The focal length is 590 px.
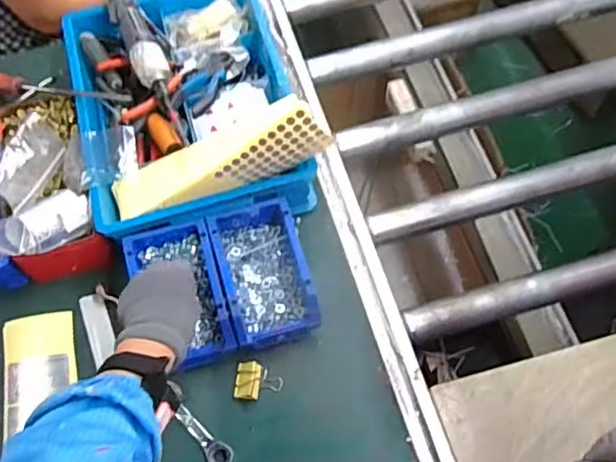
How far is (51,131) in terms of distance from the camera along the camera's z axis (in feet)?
2.599

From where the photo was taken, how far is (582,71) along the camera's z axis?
0.945 metres

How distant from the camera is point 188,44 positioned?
2.872ft

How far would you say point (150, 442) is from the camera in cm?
45.6

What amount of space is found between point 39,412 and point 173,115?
441 mm

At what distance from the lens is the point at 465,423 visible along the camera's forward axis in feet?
2.228

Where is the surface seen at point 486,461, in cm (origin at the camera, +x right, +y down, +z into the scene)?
(20.6, 26.6, 66.2)

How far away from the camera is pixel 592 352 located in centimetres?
72.1

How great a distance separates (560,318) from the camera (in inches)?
39.16

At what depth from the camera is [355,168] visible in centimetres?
125.2

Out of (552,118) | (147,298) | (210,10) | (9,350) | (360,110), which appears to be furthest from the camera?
(552,118)

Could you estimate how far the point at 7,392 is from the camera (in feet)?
2.201

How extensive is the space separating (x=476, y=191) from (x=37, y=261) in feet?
1.953

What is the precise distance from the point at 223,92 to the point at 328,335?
36.2 cm

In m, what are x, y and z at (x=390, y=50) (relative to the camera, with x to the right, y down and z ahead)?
(0.132, -0.287, 0.993)

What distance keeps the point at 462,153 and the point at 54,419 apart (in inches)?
35.84

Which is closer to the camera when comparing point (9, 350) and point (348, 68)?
point (9, 350)

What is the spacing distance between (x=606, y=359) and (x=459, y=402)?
0.626 ft

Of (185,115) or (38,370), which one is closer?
(38,370)

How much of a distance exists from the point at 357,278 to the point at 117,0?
0.505 m

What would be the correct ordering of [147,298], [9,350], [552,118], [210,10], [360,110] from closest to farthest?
[147,298]
[9,350]
[210,10]
[360,110]
[552,118]

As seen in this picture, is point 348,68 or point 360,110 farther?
point 360,110

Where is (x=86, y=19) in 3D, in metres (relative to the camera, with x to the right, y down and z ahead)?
(-0.320, -0.301, 0.874)
